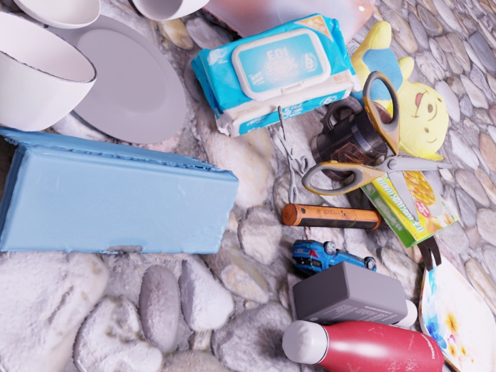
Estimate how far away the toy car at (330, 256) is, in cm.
79.2
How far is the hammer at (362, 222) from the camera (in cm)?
89.7
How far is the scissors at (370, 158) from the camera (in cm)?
85.6
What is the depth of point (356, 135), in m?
0.876
